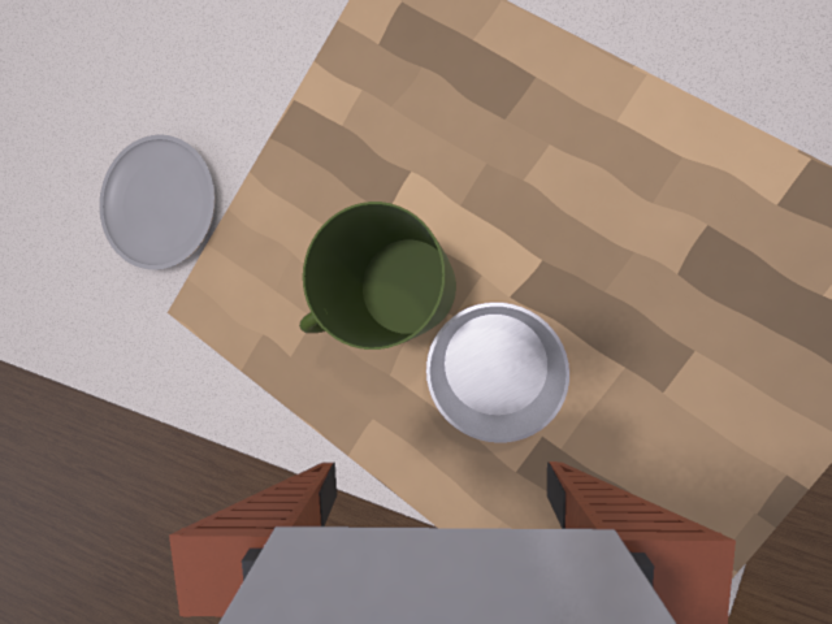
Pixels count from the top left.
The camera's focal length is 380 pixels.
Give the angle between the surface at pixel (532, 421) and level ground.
83°
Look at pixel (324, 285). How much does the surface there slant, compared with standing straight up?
1°
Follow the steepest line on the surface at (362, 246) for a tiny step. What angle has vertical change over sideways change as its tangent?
88°
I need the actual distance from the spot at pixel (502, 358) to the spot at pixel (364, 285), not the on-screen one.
145 mm
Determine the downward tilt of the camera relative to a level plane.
79°
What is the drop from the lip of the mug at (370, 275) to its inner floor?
110 mm
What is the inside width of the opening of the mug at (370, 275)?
94 mm
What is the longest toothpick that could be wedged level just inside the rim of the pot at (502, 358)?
104 mm
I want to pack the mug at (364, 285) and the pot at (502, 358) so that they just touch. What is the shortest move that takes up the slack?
6 mm
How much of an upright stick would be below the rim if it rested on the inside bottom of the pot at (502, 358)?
46 mm
